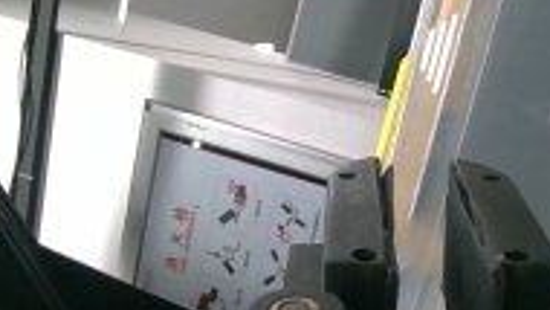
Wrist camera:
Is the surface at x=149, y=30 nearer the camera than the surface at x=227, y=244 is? No.
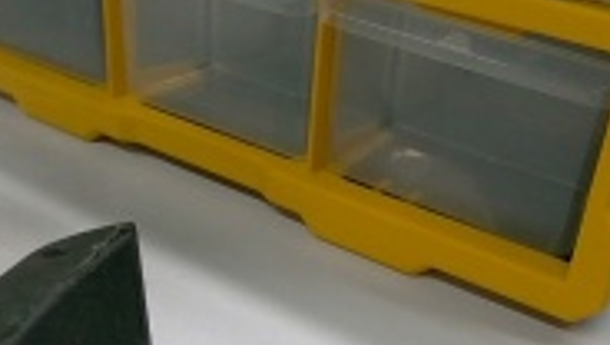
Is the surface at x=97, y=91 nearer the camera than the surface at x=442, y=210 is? No.
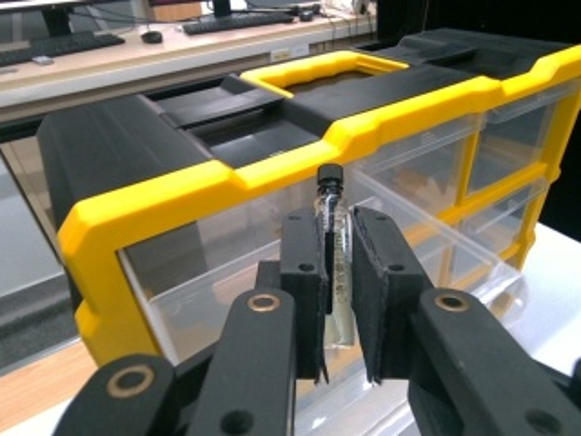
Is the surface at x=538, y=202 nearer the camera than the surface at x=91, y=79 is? Yes.
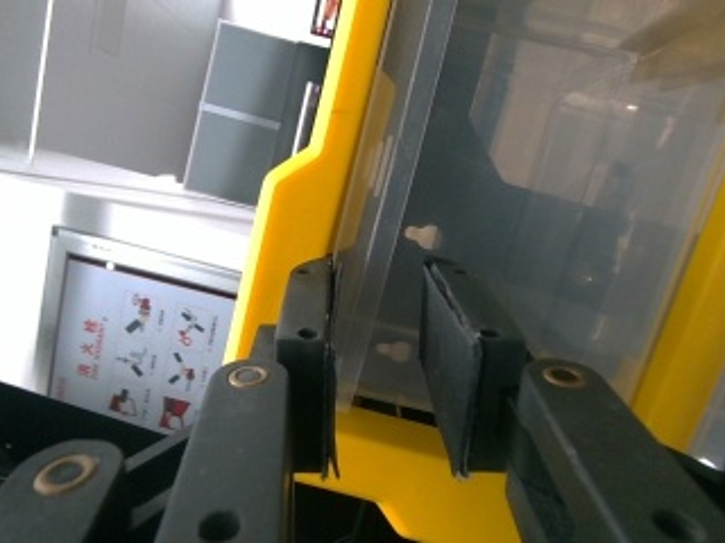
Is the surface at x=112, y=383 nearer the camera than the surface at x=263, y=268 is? No.
